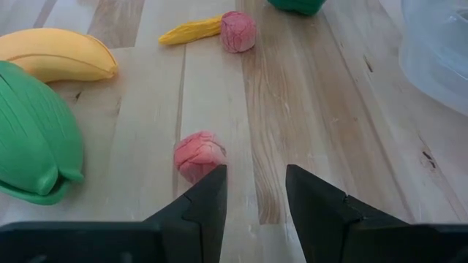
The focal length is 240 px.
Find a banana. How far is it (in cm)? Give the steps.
Position in the image: (57, 54)
Opposite edges: (58, 29), (59, 80)
Apparent size = sqrt((59 - 58)^2 + (80 - 29)^2) = 51 px
Real size: about 3.4 cm
Distance = focal length * real size / apparent size = 240 * 3.4 / 51 = 16.0 cm
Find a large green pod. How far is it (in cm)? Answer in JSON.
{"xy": [41, 142], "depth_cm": 11.3}
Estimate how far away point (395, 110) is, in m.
0.156
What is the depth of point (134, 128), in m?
0.155
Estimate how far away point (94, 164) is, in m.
0.143
